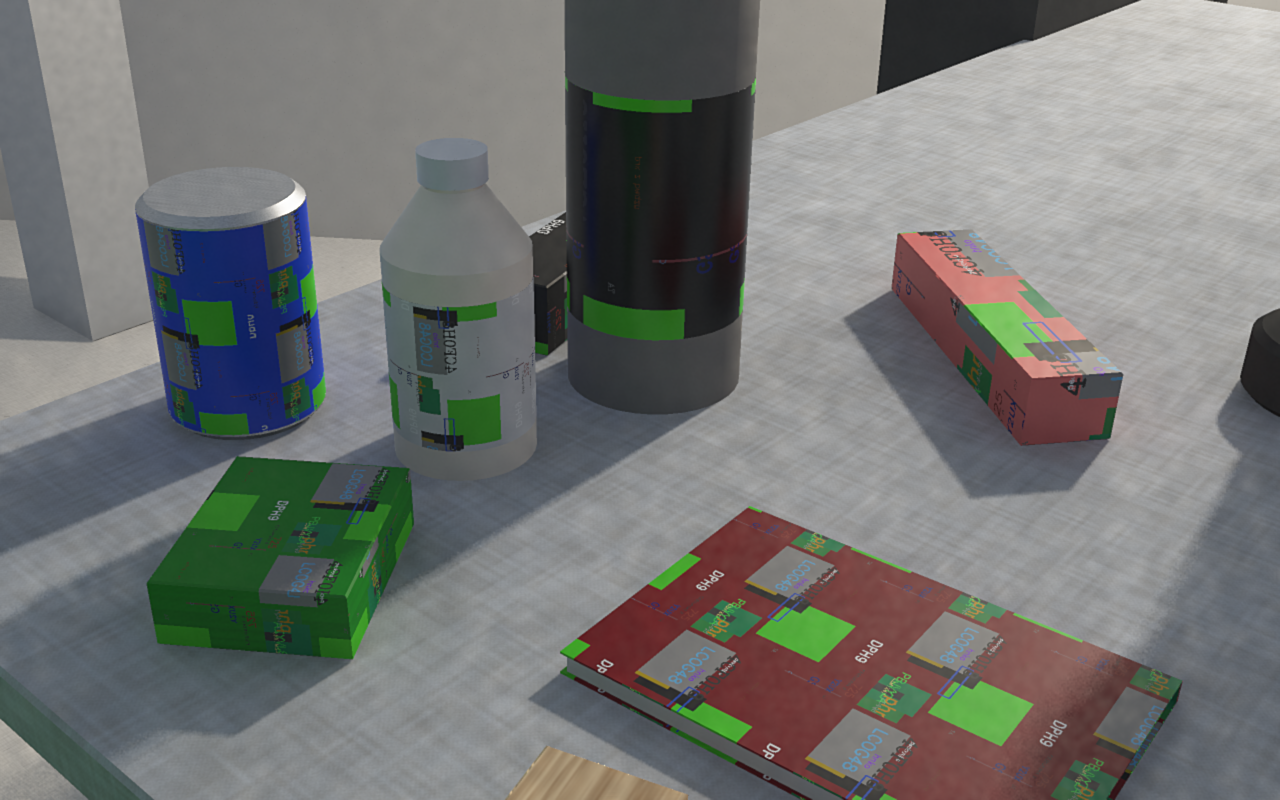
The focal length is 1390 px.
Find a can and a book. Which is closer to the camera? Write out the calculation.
Can: pixel (233, 300), depth ≈ 60.8 cm
Book: pixel (867, 677), depth ≈ 48.6 cm
Compare the depths: 48.6 < 60.8
Answer: book
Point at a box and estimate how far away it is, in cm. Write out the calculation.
Position in the image: (1006, 339)
Edges: (964, 377), (1041, 296)
Apparent size = √((1041 - 964)² + (377 - 296)²) = 112 px
Physical size ≈ 5.9 cm
Depth = focal length × physical size / apparent size = 1390 × 5.9 / 112 = 73.2 cm
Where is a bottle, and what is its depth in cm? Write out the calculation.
Position in the image: (459, 321)
Edges: (452, 138), (462, 480)
Apparent size = √((462 - 452)² + (480 - 138)²) = 342 px
Physical size ≈ 14.9 cm
Depth = focal length × physical size / apparent size = 1390 × 14.9 / 342 = 60.6 cm
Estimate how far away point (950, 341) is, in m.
0.73
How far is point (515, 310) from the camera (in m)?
0.59
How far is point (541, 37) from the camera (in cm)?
273.8
